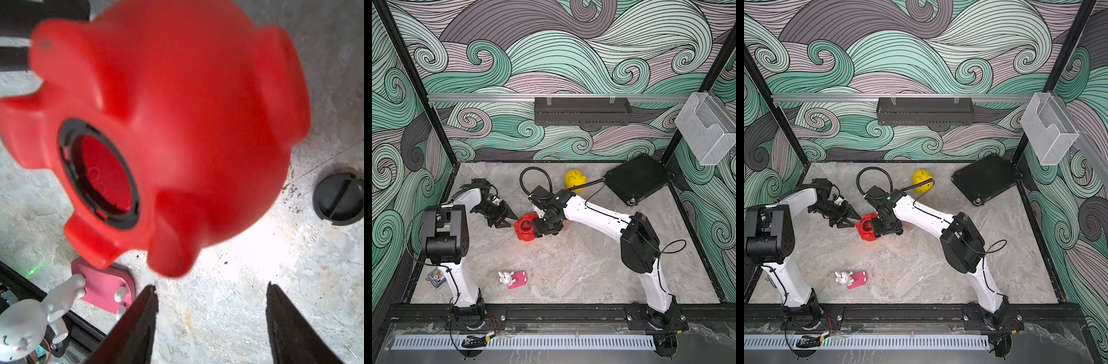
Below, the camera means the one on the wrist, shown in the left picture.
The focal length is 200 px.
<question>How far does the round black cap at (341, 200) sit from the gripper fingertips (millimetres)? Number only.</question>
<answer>111</answer>
